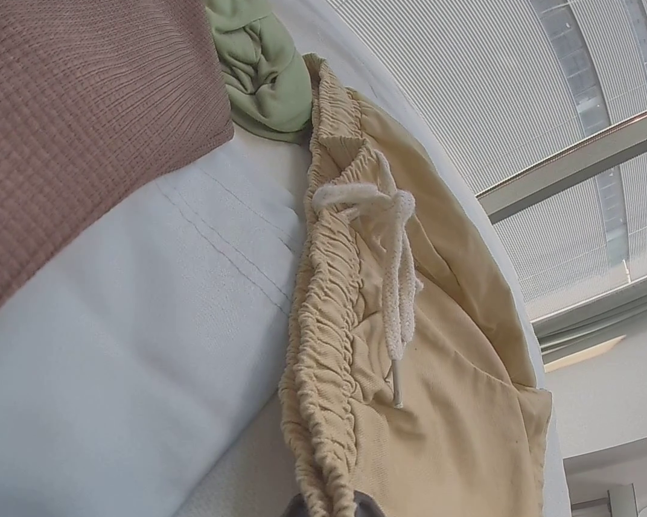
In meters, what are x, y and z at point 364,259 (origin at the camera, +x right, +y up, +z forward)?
(0.019, 0.000, 0.144)

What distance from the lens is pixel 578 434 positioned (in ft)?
4.388

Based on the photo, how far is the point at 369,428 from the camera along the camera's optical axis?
98mm

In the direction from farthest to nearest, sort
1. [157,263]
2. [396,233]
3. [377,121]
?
[377,121]
[396,233]
[157,263]

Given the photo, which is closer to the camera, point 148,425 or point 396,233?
point 148,425

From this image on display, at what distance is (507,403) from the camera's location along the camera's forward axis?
0.218 m

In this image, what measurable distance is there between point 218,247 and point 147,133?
0.041 m

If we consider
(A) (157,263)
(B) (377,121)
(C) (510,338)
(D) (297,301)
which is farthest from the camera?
(C) (510,338)

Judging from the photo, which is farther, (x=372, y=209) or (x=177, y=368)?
(x=372, y=209)

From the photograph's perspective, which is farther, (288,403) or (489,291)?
(489,291)

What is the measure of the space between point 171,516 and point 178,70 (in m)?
0.139

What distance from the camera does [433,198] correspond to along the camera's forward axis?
203mm

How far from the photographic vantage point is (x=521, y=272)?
1.611 m

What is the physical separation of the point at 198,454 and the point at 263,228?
8.5 centimetres

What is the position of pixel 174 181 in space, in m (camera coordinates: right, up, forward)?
(-0.048, 0.027, 0.099)

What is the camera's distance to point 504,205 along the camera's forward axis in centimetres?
132.6

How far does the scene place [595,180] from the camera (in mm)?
1172

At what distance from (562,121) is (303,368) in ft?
5.196

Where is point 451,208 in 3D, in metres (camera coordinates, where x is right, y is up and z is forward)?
(0.085, 0.036, 0.205)

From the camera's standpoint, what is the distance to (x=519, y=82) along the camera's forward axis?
1.052 meters

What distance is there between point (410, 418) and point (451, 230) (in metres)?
0.128

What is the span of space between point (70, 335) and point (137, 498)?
3.9 centimetres

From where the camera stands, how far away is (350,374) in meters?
0.104
